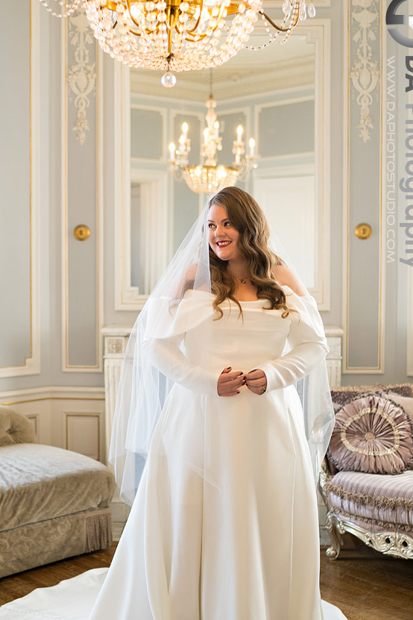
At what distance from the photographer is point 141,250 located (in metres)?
4.97

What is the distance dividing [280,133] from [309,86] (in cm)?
34

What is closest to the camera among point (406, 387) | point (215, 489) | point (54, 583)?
point (215, 489)

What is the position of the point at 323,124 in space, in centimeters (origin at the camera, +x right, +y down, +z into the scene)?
(72, -115, 486)

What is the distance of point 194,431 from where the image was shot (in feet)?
8.74

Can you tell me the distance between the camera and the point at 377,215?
4.87m

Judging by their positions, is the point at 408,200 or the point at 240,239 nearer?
the point at 240,239

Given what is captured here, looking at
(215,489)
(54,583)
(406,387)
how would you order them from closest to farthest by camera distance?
1. (215,489)
2. (54,583)
3. (406,387)

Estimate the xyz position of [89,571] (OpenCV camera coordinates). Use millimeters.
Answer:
(-554, 1231, 3709)

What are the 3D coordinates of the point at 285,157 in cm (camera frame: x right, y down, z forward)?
(50, -97, 496)

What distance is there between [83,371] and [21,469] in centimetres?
113

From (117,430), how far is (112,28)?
5.00 ft

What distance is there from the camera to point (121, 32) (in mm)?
2931

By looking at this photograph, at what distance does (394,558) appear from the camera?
413cm

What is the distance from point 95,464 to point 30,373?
93 centimetres

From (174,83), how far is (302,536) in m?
1.67

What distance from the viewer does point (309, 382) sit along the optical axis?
318 cm

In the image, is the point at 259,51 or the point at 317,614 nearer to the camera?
the point at 317,614

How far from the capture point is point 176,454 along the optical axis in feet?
8.81

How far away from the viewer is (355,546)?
14.0ft

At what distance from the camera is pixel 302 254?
4.97 metres

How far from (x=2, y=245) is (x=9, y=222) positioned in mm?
145
